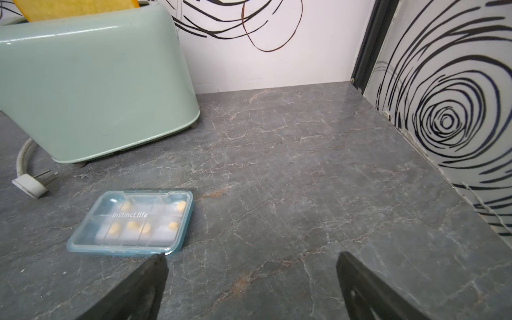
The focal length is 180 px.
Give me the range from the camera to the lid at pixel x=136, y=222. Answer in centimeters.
19.0

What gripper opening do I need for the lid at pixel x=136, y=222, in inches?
2.6

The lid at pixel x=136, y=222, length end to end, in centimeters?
11.5

